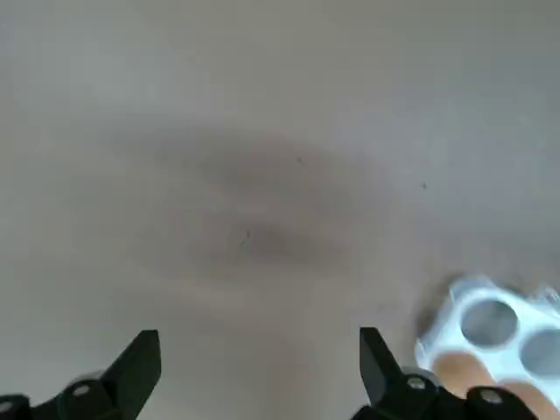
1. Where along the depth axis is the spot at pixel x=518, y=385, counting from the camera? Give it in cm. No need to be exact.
25 centimeters
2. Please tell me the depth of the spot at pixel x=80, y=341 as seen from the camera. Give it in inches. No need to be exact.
14 inches
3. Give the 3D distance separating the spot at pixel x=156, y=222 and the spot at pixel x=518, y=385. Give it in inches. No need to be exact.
13 inches
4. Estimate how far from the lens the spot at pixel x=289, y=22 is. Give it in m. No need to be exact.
0.28 meters
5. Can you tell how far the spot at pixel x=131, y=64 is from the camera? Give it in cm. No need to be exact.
31 centimeters
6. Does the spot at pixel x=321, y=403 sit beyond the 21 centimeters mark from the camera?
yes
